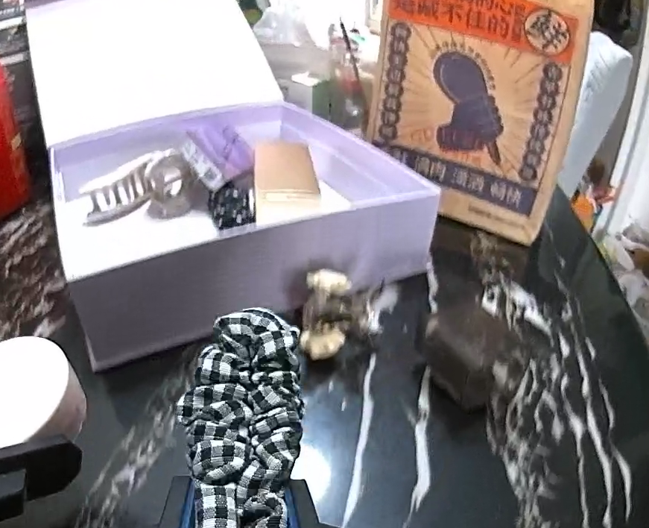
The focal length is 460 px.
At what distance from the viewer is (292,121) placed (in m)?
0.42

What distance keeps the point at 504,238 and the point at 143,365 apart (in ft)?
0.96

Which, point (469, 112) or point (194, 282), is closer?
point (194, 282)

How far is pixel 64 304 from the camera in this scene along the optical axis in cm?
25.7

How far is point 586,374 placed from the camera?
24.6 centimetres

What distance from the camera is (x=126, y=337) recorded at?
216 millimetres

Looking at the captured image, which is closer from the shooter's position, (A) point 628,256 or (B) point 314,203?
(B) point 314,203

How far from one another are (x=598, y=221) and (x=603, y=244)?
0.354ft

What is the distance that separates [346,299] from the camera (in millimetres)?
236

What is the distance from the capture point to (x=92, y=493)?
0.16 metres

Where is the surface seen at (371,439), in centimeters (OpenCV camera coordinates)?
(2.3, 7.8, 19.7)

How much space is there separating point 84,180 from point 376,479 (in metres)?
0.34

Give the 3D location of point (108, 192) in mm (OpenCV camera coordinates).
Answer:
(-167, -64, 335)

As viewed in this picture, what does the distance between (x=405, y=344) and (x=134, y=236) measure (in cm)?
20.8

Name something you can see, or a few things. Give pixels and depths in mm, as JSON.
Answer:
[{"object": "small beige clip", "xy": [328, 315], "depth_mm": 227}, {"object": "checked scrunchie", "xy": [242, 404], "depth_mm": 117}]

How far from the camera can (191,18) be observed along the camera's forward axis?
427 millimetres

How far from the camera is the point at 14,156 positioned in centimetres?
34.6

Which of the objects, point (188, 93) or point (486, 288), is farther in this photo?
point (188, 93)
